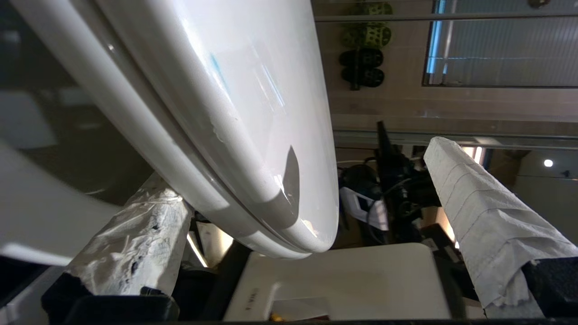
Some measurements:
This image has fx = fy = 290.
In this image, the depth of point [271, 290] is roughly 37.9cm.
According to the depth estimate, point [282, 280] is 39.1cm from the camera.
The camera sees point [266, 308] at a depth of 35.5cm.
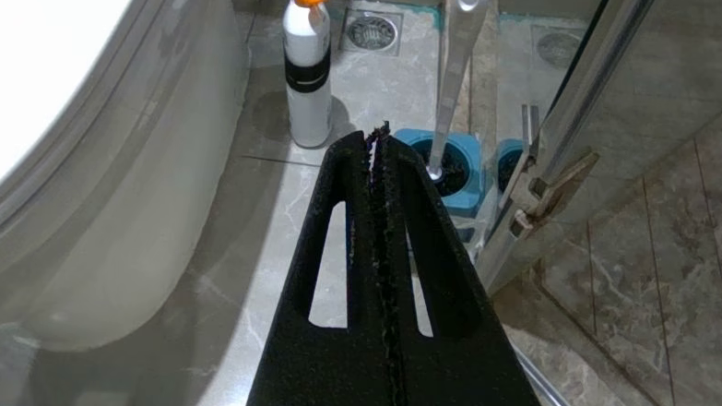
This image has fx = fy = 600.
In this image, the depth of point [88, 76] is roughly 36.9cm.
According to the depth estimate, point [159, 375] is 70.9cm from the camera.
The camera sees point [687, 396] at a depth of 65.1cm.
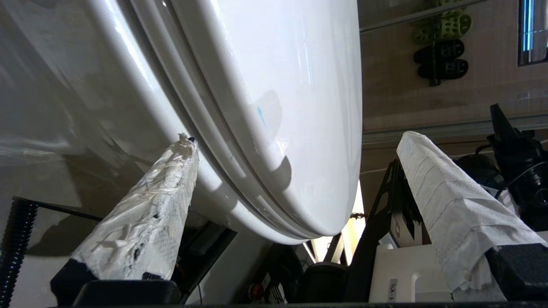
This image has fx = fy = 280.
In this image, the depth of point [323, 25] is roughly 23.9cm.
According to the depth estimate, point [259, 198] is 17.3cm from the camera.
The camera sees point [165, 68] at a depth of 11.7cm.
